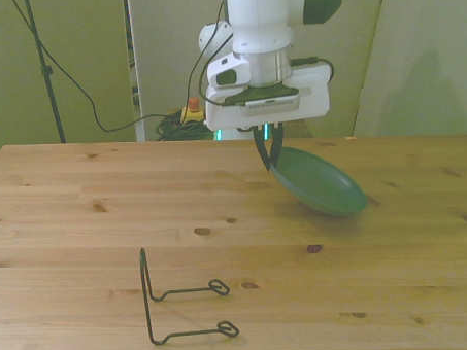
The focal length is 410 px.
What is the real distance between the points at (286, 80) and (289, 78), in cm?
0.5
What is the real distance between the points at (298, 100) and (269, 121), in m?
0.057
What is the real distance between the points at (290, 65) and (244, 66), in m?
0.073
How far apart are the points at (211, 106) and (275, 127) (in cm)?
11.6
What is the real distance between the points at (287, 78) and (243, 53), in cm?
8.5
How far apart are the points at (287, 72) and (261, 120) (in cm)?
9.1
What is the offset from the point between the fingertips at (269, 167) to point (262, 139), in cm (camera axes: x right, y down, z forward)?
-2.1, -4.7, -4.2
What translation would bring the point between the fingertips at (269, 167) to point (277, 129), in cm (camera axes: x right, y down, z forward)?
0.3, -6.3, -5.3
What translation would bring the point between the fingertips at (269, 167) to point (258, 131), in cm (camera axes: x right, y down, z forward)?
-3.0, -6.0, -5.0
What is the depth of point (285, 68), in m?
0.602
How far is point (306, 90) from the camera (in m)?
0.637
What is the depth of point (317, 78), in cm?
62.4
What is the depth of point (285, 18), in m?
0.568
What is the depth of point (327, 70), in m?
0.631
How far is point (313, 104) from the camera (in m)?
0.646
